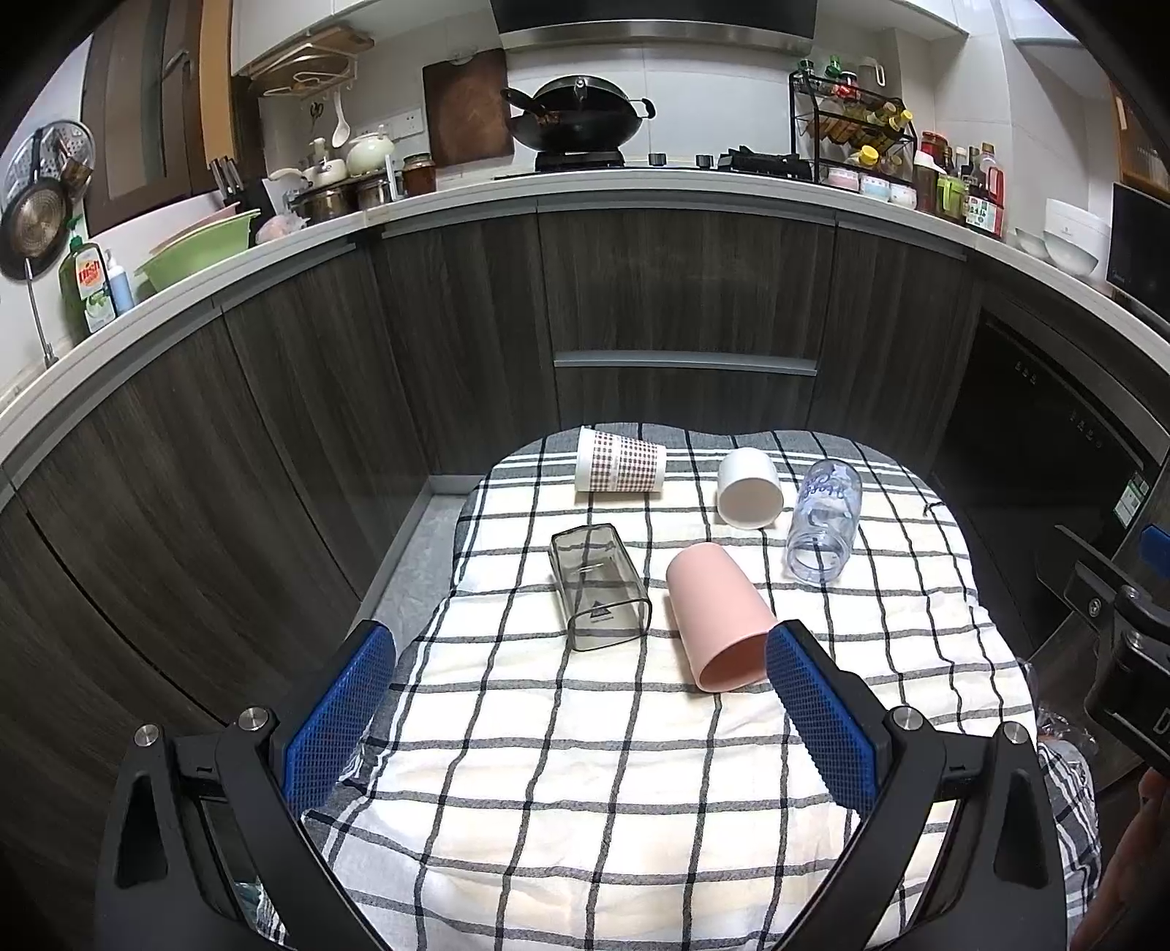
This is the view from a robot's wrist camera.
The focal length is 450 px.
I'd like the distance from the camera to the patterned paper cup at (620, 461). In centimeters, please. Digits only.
46.5
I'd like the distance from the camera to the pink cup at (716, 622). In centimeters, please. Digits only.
29.6
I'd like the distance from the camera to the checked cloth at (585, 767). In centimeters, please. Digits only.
27.6
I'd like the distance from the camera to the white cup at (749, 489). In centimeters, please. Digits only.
41.7
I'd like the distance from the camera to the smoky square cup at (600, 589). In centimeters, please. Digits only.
33.6
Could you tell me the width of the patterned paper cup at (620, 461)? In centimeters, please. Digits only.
6.0
